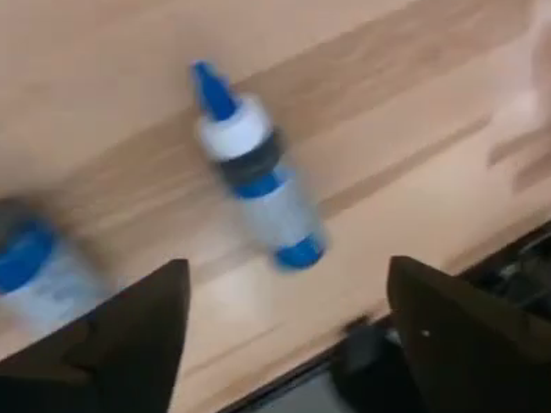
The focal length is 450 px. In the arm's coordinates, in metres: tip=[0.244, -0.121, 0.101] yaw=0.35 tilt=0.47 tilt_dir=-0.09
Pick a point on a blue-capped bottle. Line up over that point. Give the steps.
Blue-capped bottle: pixel (238, 130)
Spot straight below the gripper: (167, 117)
Error right in the image ≈ 0.022 m
Error up in the image ≈ 0.001 m
Image right, in the arm's axes = (cos(yaw), sin(yaw)) = (cos(0.35), sin(0.35)) = (0.939, 0.343)
Image up, in the arm's axes = (-sin(yaw), cos(yaw)) = (-0.343, 0.939)
Move = error right × image right + error up × image up = 0.022 × (0.939, 0.343) + 0.001 × (-0.343, 0.939) = (0.020, 0.008) m
New position = tip + move = (0.244, -0.121) + (0.020, 0.008) = (0.264, -0.113) m
Distance to move = √(0.020² + 0.008²) = 0.022 m
Lined up already (within 0.02 m)? 0.022 ≥ 0.02, so no
